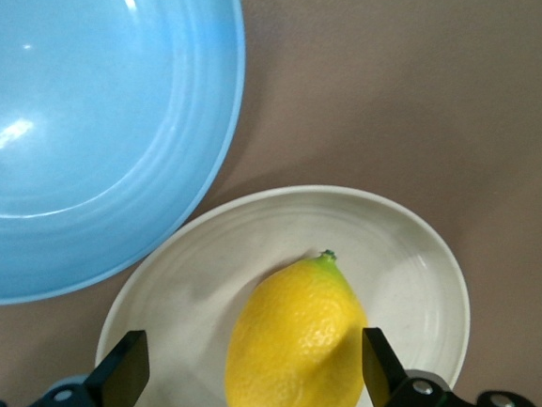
**Question:** Which is at less depth: the surface at (435, 170) or the lemon at (297, 344)?
(1) the surface at (435, 170)
(2) the lemon at (297, 344)
**Answer:** (2)

**Question:** Which is at less depth: the surface at (98, 324) or the surface at (68, 131)?
(1) the surface at (68, 131)
(2) the surface at (98, 324)
**Answer:** (1)

**Question:** Which is at less depth: the surface at (102, 62) or the surface at (367, 397)?
(1) the surface at (102, 62)
(2) the surface at (367, 397)
**Answer:** (1)

**Question:** Which is at less depth: the surface at (208, 158) or the surface at (441, 387)?
(1) the surface at (441, 387)
(2) the surface at (208, 158)
**Answer:** (1)

**Question:** how far is it the surface at (208, 158) to the lemon at (297, 344)
(1) 83 mm
(2) 143 mm
(3) 48 mm
**Answer:** (1)

**Question:** Distance, the surface at (367, 397) to the surface at (435, 170)?
(1) 140 mm
(2) 603 mm
(3) 371 mm
(4) 228 mm
**Answer:** (1)

